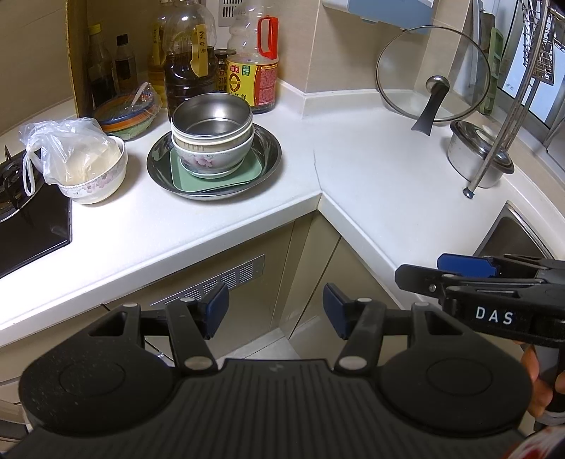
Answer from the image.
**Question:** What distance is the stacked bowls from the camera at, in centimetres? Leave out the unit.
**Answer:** 31.4

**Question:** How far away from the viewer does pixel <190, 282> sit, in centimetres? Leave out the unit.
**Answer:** 40.9

